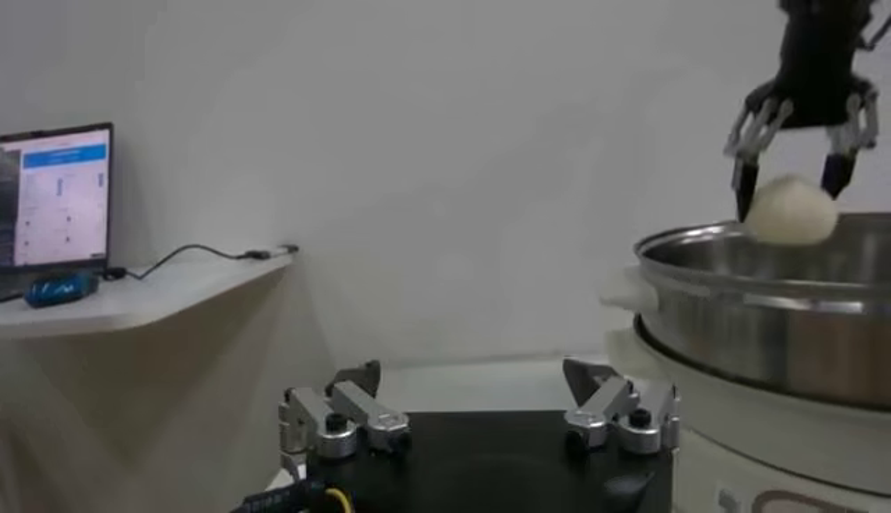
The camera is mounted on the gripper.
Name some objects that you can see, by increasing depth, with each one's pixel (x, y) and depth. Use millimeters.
metal steamer pot: [812, 322], 260 mm
white electric cooker: [744, 448], 306 mm
laptop: [54, 184], 758 mm

